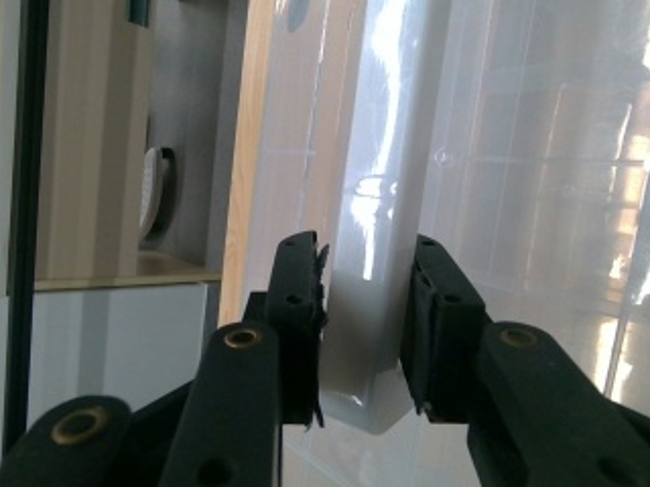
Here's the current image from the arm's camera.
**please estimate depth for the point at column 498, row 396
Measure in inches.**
around 2.5 in

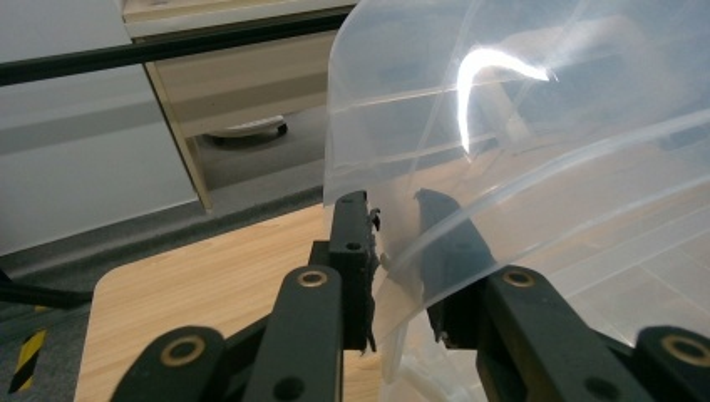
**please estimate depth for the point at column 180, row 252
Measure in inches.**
around 17.5 in

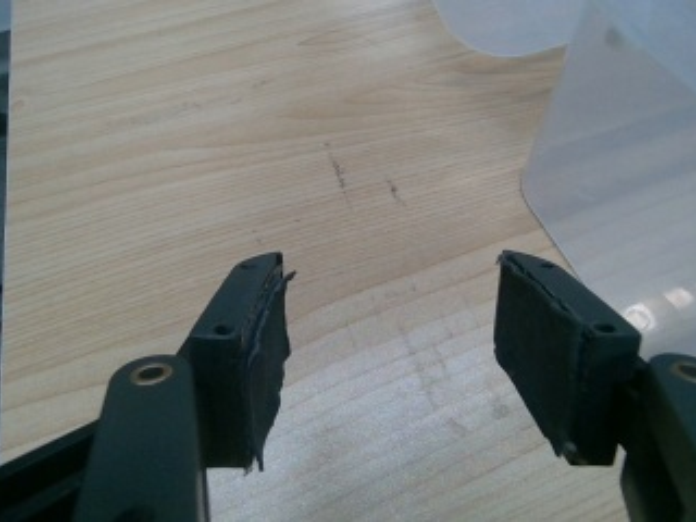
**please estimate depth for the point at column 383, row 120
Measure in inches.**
around 9.3 in

